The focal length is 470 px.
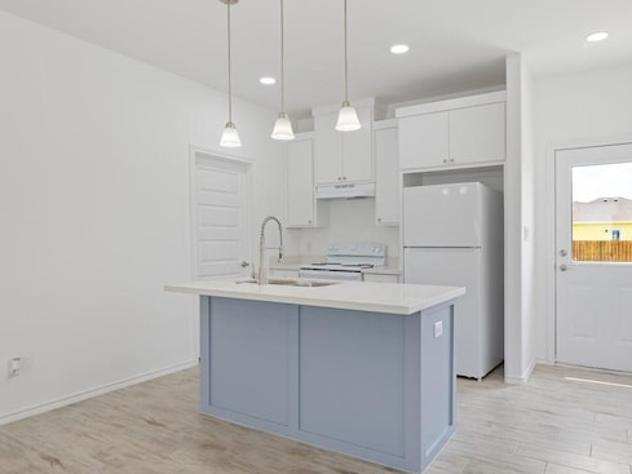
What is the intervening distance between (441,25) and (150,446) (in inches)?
132

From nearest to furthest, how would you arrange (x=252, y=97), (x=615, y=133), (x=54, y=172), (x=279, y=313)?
1. (x=279, y=313)
2. (x=54, y=172)
3. (x=615, y=133)
4. (x=252, y=97)

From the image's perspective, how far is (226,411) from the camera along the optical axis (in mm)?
3144

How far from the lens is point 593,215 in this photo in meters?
4.21

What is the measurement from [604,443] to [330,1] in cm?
316

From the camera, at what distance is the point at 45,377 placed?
11.0ft

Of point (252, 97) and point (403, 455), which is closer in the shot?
point (403, 455)

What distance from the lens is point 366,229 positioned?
17.8 ft

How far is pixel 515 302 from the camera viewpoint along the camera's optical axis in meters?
3.86

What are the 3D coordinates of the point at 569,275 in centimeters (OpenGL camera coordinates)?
(237, -36, -431)

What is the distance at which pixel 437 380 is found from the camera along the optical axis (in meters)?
2.62

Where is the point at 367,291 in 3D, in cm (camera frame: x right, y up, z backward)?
(30, -31, -268)

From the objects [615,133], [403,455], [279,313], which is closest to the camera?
[403,455]

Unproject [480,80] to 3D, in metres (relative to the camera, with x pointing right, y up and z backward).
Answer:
(1.59, 1.51, -4.45)

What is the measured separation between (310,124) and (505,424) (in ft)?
13.5

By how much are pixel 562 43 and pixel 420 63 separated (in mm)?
1108

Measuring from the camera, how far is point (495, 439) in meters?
2.77

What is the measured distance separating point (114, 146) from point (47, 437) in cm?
214

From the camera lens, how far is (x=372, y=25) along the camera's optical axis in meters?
3.29

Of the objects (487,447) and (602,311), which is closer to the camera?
(487,447)

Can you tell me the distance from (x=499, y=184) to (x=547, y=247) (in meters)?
0.77

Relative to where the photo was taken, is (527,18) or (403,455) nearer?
(403,455)

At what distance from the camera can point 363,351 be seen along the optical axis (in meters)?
2.56
